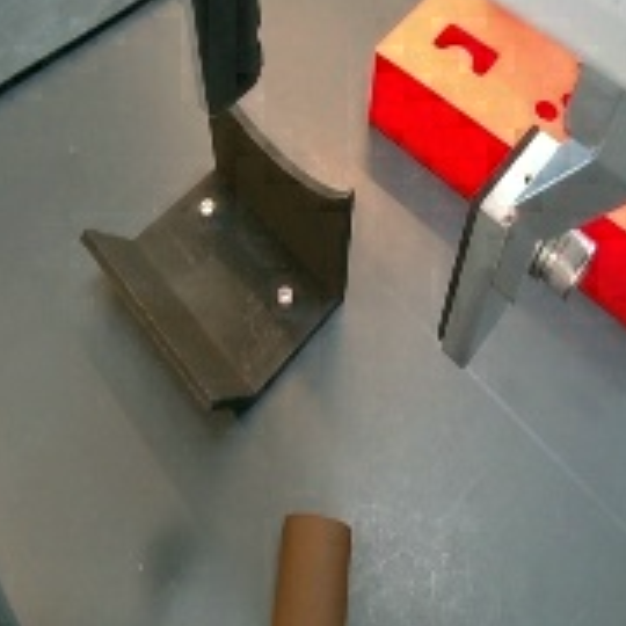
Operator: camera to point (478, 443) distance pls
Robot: 31 cm
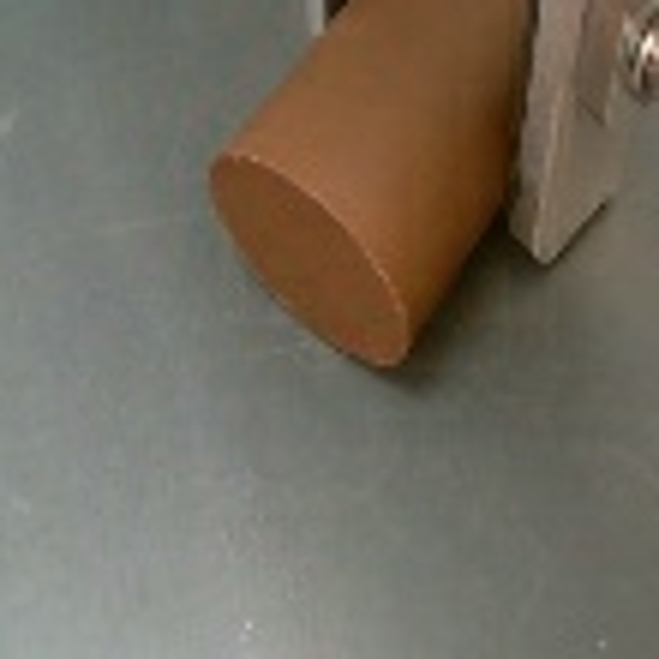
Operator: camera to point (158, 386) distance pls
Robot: 13 cm
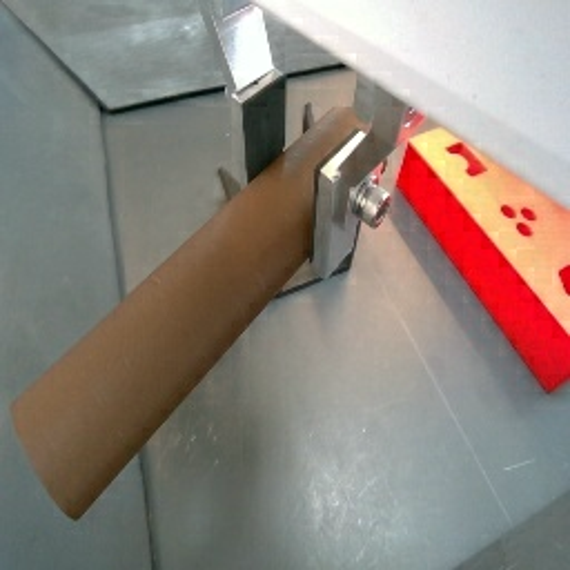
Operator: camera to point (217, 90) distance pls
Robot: 51 cm
